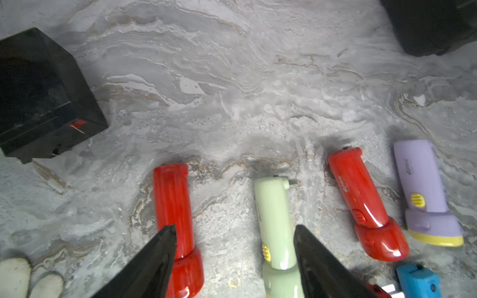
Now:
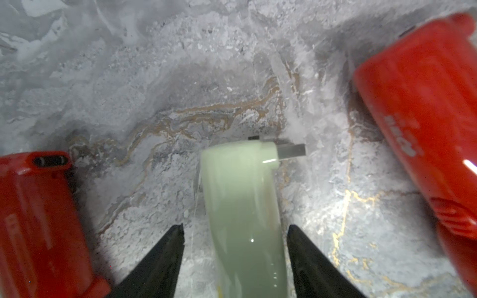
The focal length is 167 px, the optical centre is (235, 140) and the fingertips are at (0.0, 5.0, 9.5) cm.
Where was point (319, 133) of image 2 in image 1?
[313, 178]
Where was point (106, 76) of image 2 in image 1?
[218, 131]
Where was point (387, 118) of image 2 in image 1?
[339, 177]
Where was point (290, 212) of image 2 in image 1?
[298, 214]
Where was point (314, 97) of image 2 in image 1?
[312, 162]
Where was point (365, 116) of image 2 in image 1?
[330, 175]
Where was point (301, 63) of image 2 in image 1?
[308, 148]
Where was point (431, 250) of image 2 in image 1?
[353, 238]
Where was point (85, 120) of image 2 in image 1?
[200, 151]
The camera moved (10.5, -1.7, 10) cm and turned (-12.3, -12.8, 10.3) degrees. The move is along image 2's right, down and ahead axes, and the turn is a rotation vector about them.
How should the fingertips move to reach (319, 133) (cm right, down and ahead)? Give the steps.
In image 1: (313, 178)
Lens distortion: small
Without the rotation = (313, 178) rotated by (12.3, 12.8, -10.3) degrees = (366, 124)
Shift in x = 366 - 319 = 47 px
Pixels from centre = 366 - 235 = 131 px
Depth = (focal length × move right - pixels from centre × move ahead) / shift = (167 × 10.5 - 131 × 10) / 47 = (1753.5 - 1310) / 47 = 443.5 / 47 = 9.4 cm
Right of the camera = (x - centre x) × depth / focal length = (319 - 235) × 9.4 / 167 = 4.7 cm
Down from the camera = (y - centre y) × depth / focal length = (133 - 140) × 9.4 / 167 = -0.4 cm
Offset = (right, down, depth) - fingertips = (4.7, -0.4, 9.4) - (0.0, 5.0, 9.5) = (4.7, -5.4, -0.1) cm
Between the fingers? no
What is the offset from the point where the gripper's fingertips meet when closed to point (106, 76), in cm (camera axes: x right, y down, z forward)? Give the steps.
In image 1: (218, 131)
Lens distortion: small
Without the rotation = (218, 131) rotated by (12.3, 12.8, -10.3) degrees = (251, 94)
Shift in x = 251 - 106 = 145 px
Pixels from centre = 251 - 235 = 16 px
Depth = (focal length × move right - pixels from centre × move ahead) / shift = (167 × 10.5 - 16 × 10) / 145 = (1753.5 - 160) / 145 = 1593.5 / 145 = 11.0 cm
Right of the camera ≈ -8.5 cm
Down from the camera ≈ -4.0 cm
Offset = (right, down, depth) - fingertips = (-8.5, -4.0, 11.0) - (0.0, 5.0, 9.5) = (-8.5, -9.0, 1.5) cm
Between the fingers? no
